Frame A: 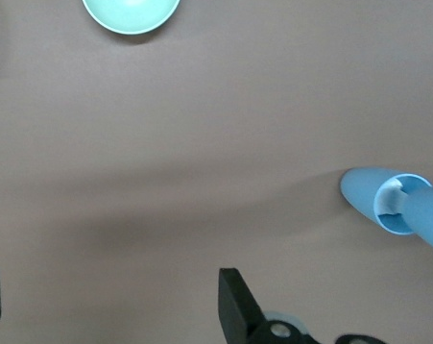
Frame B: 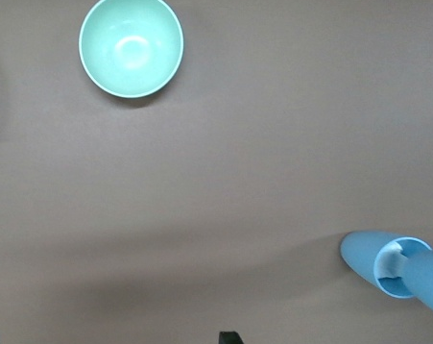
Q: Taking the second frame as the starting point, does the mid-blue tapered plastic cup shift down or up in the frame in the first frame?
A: up
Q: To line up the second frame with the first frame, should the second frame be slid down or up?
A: up
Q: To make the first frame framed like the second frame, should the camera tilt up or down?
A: up
